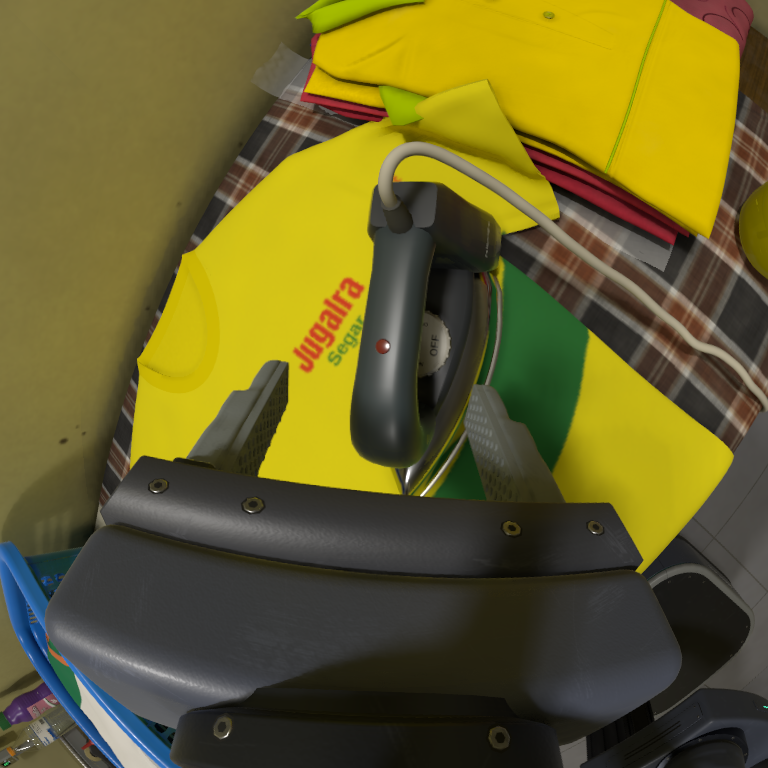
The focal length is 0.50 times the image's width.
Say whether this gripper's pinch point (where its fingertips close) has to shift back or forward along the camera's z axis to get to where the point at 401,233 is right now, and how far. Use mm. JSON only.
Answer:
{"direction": "forward", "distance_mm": 27}

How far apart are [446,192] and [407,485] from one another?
20.5 cm

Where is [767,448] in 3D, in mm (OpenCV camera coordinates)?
(1100, 185, 708)

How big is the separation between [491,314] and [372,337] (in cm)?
11.3

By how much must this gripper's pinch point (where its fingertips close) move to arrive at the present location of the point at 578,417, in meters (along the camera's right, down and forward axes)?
(0.154, 0.022, 0.112)

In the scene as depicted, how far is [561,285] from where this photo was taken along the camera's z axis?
10.92 inches

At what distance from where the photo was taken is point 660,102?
18.3 cm

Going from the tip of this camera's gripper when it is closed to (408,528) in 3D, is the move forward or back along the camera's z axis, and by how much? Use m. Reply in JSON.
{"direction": "back", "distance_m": 0.095}

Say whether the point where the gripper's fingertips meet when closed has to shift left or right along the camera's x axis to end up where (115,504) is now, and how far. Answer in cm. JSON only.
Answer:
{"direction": "left", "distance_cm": 5.0}

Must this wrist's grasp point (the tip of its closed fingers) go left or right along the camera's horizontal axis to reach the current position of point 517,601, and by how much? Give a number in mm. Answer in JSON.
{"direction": "right", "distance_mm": 24}

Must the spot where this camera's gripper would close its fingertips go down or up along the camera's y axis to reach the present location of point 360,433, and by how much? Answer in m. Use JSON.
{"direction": "down", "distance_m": 0.023}

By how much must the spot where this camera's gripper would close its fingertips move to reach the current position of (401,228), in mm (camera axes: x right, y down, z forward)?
(11, -83, 23)

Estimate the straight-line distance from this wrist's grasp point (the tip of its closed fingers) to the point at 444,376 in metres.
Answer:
0.106

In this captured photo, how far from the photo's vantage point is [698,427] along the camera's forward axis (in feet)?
0.793

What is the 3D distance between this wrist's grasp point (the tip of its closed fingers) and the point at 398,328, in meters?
0.043

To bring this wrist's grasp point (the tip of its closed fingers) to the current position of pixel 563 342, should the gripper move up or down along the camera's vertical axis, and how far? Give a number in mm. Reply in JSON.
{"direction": "up", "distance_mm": 36}

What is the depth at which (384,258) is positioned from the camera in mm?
193

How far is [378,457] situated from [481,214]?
0.548 ft

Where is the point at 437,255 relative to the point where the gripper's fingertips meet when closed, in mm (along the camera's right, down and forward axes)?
(35, -84, 66)

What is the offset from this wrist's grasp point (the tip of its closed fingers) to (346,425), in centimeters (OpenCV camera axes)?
(-3.1, 3.3, 17.7)
